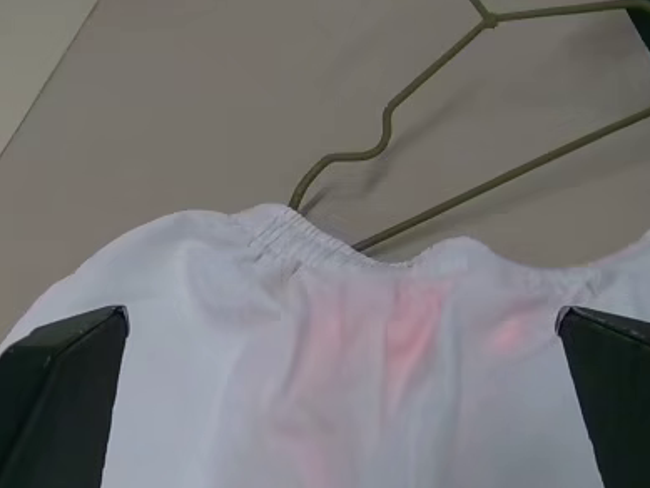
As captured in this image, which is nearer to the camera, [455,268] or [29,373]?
[29,373]

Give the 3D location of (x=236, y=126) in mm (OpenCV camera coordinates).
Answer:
(-51, -66, 375)

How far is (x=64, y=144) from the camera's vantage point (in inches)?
14.95

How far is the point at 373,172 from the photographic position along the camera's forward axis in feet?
1.089

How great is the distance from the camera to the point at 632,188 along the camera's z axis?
307 millimetres

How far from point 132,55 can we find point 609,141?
306 mm

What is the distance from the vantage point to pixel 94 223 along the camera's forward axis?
32.5cm

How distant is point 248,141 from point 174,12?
189mm

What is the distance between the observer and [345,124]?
0.366 metres

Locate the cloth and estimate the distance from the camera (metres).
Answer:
[415,447], 0.205 metres

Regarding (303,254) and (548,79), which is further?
(548,79)

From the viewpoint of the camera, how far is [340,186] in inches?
12.87

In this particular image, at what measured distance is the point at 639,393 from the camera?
0.085m

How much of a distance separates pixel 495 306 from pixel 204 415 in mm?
111

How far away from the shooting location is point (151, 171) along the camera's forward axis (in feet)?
1.153

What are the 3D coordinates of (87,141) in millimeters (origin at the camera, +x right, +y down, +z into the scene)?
(-139, -60, 380)

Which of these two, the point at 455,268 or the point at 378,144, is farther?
the point at 378,144

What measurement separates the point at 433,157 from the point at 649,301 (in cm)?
13.4
